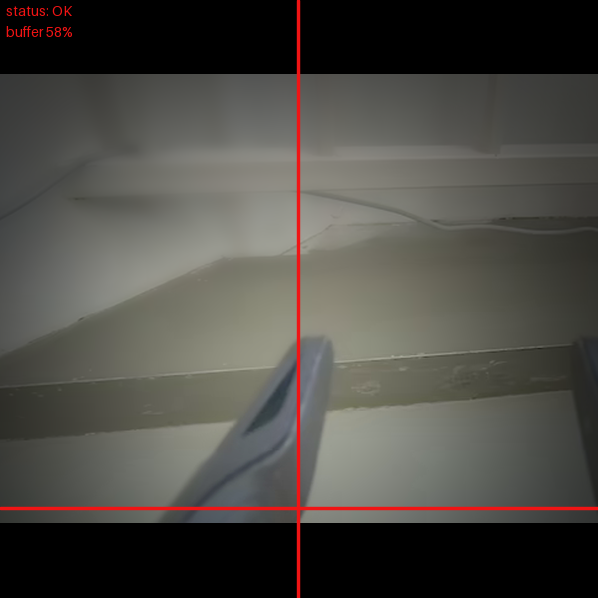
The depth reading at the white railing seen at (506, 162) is 26.7 in.
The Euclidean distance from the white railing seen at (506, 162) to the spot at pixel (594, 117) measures 13.6 in.
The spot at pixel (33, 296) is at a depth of 28.7 in.
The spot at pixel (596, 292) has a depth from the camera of 29.5 in.
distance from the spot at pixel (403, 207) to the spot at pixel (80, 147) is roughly 17.3 in
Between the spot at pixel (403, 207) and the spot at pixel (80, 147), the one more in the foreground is the spot at pixel (80, 147).
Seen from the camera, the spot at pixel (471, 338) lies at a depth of 27.2 in.
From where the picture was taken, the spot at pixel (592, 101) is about 35.0 in away.
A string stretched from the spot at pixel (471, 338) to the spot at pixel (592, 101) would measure 19.0 in.
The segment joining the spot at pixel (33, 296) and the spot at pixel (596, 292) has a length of 26.6 in.
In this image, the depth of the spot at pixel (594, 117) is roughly 35.5 in.
